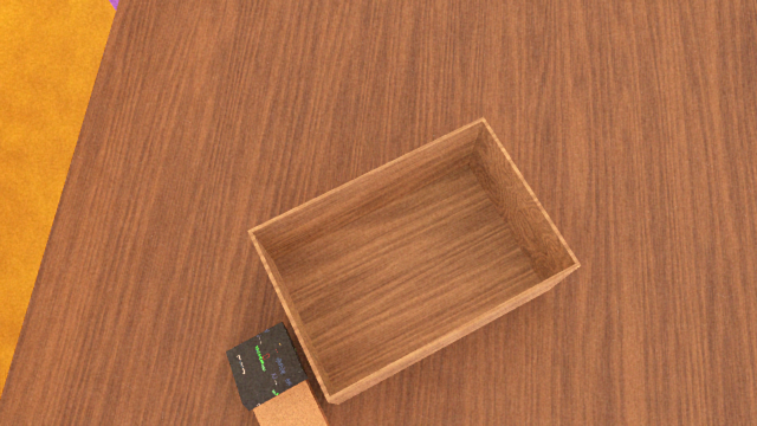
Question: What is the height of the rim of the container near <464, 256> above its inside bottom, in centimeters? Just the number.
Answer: 11.6

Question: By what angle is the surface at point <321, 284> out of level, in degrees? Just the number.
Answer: 0

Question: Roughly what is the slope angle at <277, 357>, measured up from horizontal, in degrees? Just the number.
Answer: 27

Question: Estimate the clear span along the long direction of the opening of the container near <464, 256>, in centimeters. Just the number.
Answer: 26.7

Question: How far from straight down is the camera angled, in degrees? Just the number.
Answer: 19

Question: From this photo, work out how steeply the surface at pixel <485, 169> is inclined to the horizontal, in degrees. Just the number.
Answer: 90

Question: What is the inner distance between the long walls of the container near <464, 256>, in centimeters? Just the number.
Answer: 17.7

